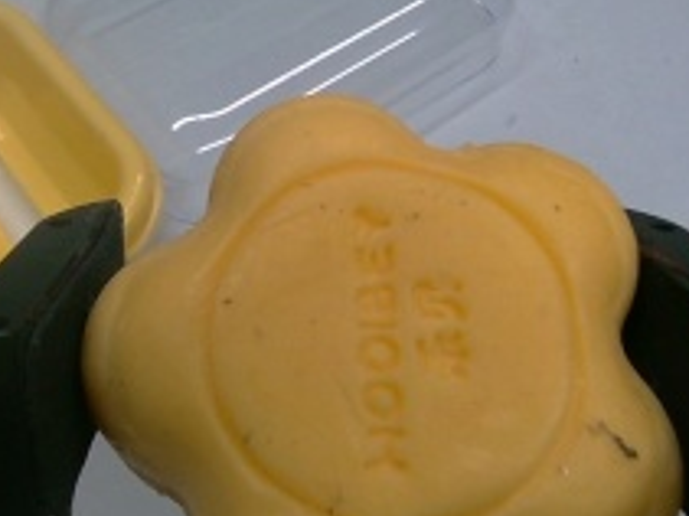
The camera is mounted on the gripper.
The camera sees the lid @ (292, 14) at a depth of 320 mm.
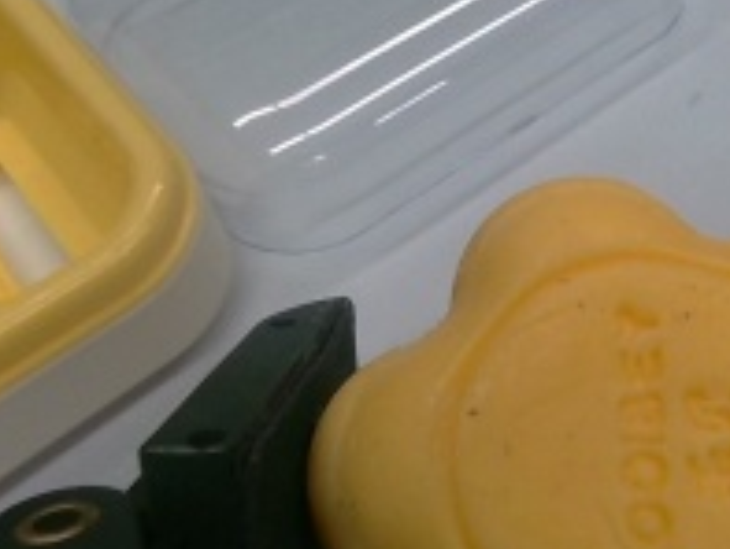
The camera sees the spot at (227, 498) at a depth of 72 mm.
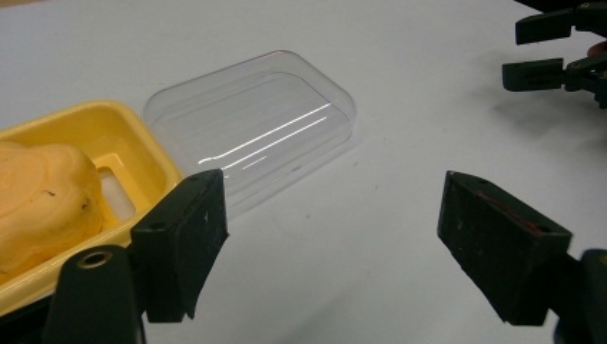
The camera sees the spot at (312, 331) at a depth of 202 mm.
